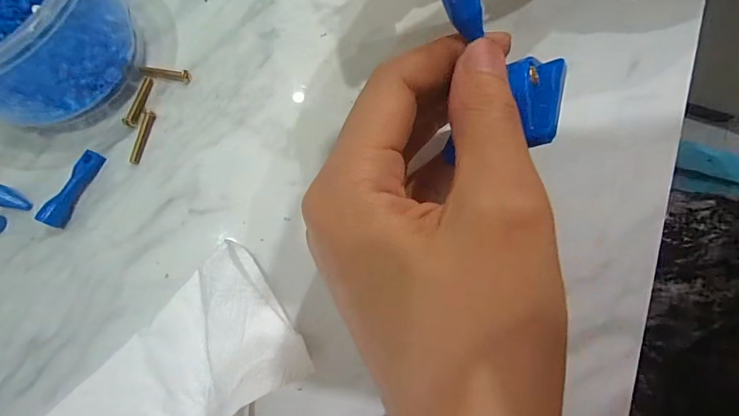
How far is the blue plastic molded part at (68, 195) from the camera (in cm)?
17.3
